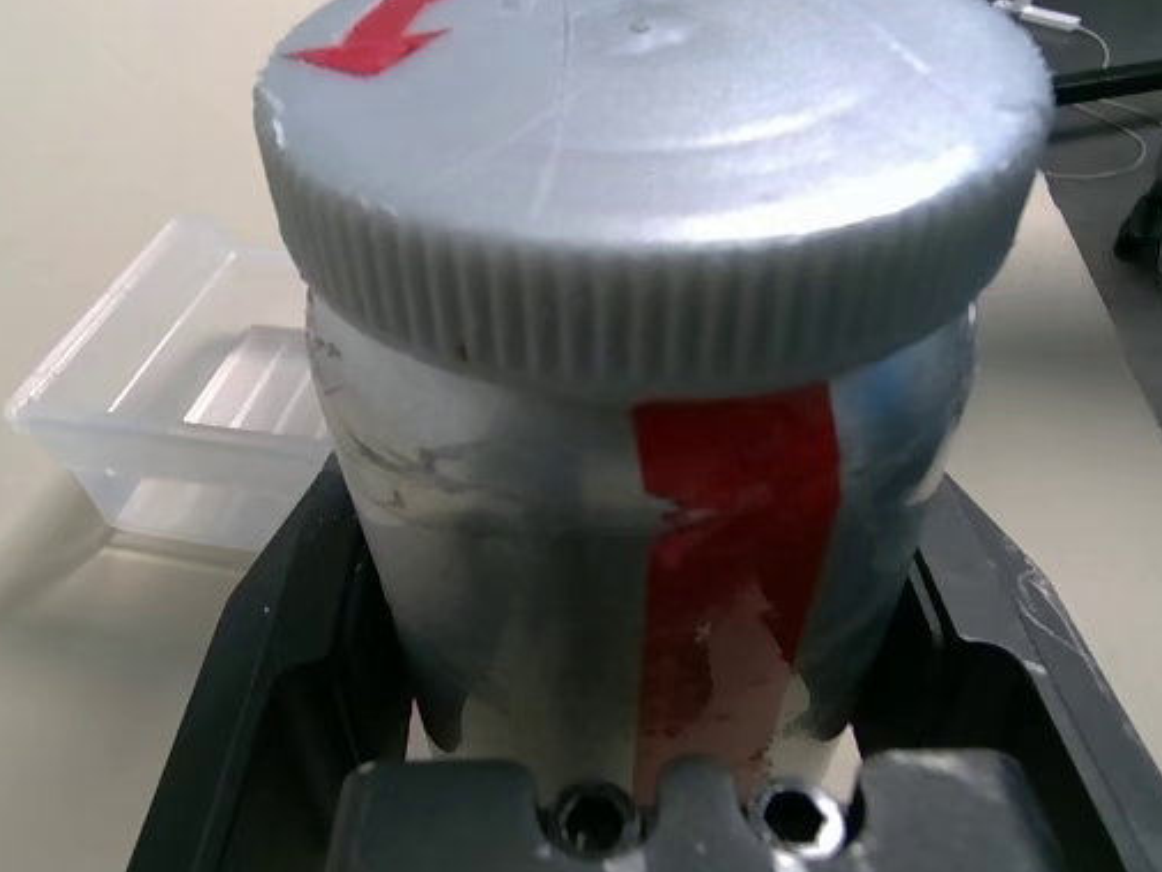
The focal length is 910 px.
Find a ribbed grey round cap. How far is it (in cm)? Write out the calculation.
Location: (686, 162)
Edge pixels: (265, 163), (1034, 163)
Apparent size = 1034 - 265 = 769 px
Physical size: about 4.9 cm
Depth = focal length * physical size / apparent size = 910 * 4.9 / 769 = 5.8 cm
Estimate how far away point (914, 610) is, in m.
0.082
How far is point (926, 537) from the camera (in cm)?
8.8
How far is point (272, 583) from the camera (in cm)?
8.7
